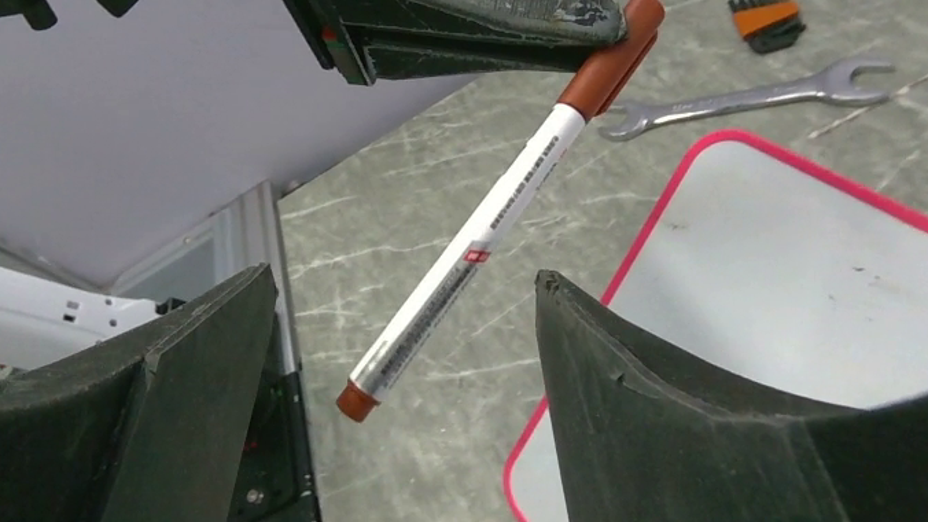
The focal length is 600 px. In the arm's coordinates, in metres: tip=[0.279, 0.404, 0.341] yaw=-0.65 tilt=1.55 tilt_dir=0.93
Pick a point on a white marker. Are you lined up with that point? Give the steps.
White marker: at (490, 223)
Spot straight below the gripper: (418, 298)
Offset right in the picture ~ 0.021 m
Offset up in the picture ~ 0.016 m
Picture right, in the arm's axes = (cos(yaw), sin(yaw)) = (cos(-0.65), sin(-0.65)) = (0.796, -0.605)
Picture up, in the arm's axes = (-sin(yaw), cos(yaw)) = (0.605, 0.796)
Move = offset right * picture right + offset up * picture up = 0.021 * (0.796, -0.605) + 0.016 * (0.605, 0.796) = (0.026, 0.000) m
Target = tip + move = (0.279, 0.404) + (0.026, 0.000) = (0.305, 0.404) m
Distance to move = sqrt(0.026**2 + 0.000**2) = 0.026 m
Lined up (within 0.02 m)? 0.026 >= 0.02, so no
